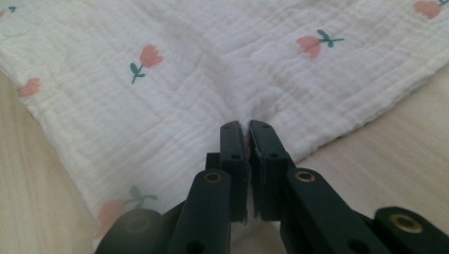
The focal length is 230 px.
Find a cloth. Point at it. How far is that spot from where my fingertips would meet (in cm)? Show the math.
Where the fingertips would meet: pixel (242, 144), depth: about 11.2 cm
Cloth: pixel (185, 79), depth: about 12.2 cm
Ahead = object depth - fingertip depth = 12.2 - 11.2 = 1.0 cm
Right of the fingertips: about -2.9 cm
Down from the fingertips: about -3.4 cm
Total distance = sqrt(ahead^2 + right^2 + down^2) = sqrt(1.0^2 + (-2.9)^2 + (-3.4)^2) = 4.6 cm
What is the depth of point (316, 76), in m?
0.116
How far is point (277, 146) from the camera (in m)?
0.081
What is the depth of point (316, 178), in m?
0.068
